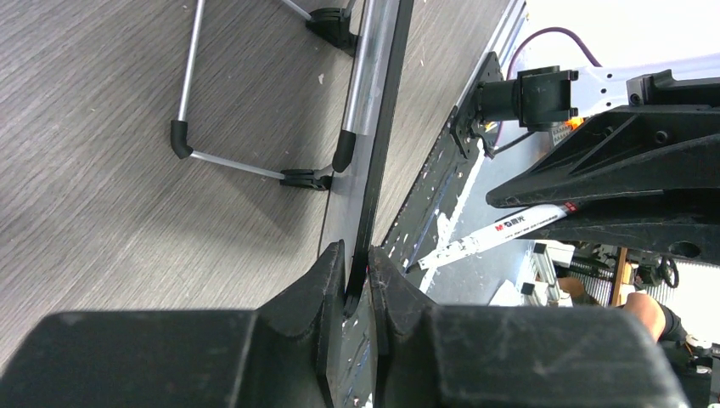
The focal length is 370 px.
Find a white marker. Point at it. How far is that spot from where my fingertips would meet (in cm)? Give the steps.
Where the fingertips would meet: pixel (353, 250), depth ≈ 14.9 cm
White marker: pixel (538, 216), depth ≈ 17.3 cm
Forward = object depth − fingertip depth = 17.3 − 14.9 = 2.4 cm
Right of the fingertips ≈ 8.7 cm
Down from the fingertips ≈ -1.3 cm
Distance = √(forward² + right² + down²) = √(2.4² + 8.7² + (-1.3)²) = 9.1 cm
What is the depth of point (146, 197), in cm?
24.6
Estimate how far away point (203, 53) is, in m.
0.27
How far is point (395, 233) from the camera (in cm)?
46.6
